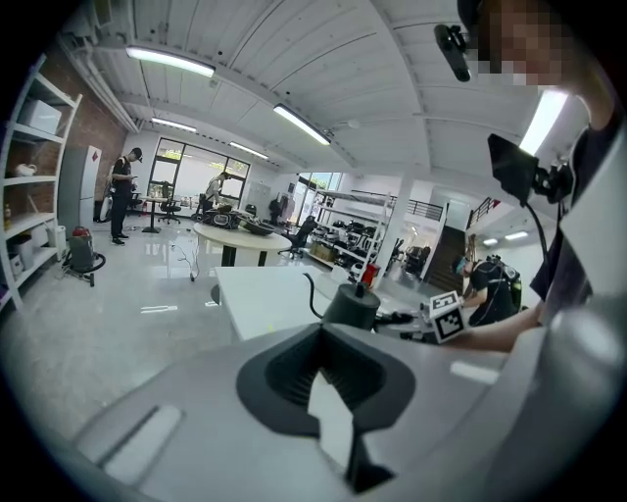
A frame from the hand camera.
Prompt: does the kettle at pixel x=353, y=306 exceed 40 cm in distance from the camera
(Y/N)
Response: N

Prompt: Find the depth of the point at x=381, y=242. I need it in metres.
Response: Approximately 3.026 m

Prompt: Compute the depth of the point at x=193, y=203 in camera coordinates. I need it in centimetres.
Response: Approximately 403.8 cm

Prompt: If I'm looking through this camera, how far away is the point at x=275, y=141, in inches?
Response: Approximately 132.6 in

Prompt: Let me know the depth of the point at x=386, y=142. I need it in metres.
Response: Approximately 2.260 m

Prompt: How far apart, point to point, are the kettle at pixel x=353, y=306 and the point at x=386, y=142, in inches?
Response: Approximately 124.3 in

